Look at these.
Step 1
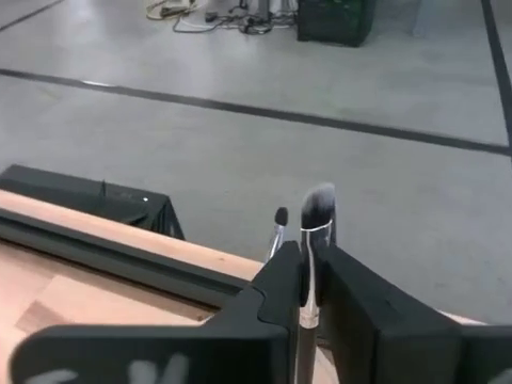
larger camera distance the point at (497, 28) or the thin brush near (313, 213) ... the point at (497, 28)
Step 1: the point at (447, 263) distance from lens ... 1.2 meters
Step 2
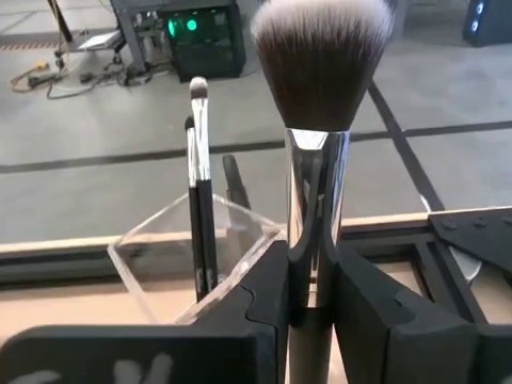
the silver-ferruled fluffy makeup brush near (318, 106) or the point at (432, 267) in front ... the silver-ferruled fluffy makeup brush near (318, 106)
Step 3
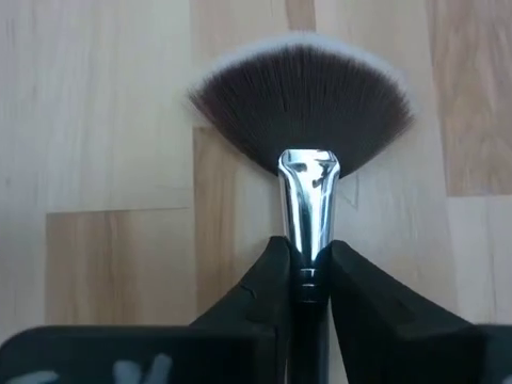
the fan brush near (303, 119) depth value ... 0.1 meters
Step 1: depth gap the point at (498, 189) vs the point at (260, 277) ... 1.3 meters
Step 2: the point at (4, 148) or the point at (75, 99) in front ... the point at (4, 148)
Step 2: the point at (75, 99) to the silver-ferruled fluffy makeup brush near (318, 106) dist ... 2.8 meters
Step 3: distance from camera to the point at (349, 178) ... 0.1 meters
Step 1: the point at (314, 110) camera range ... 1.8 meters
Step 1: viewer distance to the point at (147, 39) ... 2.6 meters
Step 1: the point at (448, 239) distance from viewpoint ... 1.2 meters
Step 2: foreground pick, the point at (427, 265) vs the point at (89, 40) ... the point at (427, 265)
